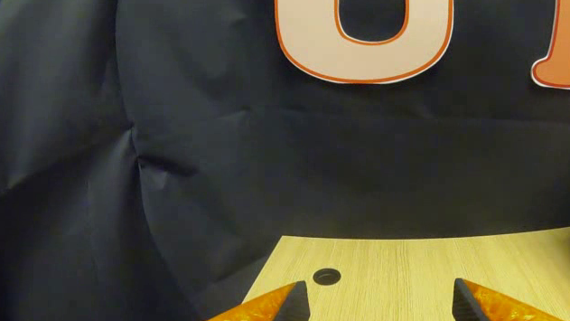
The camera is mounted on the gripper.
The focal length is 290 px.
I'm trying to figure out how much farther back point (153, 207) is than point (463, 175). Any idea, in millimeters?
119 millimetres behind.

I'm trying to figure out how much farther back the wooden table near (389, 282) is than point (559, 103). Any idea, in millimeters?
161 millimetres behind.

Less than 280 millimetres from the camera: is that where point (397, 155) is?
Nope

